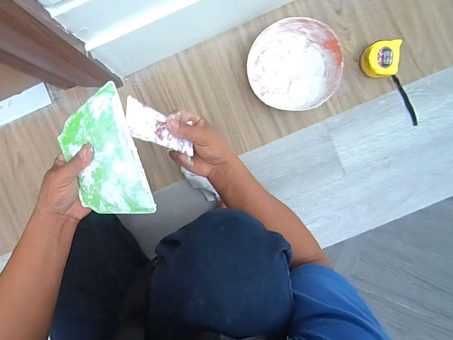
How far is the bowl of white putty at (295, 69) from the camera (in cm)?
61.2
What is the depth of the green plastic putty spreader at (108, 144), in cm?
35.3
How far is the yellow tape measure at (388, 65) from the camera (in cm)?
62.3
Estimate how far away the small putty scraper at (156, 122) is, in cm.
35.8
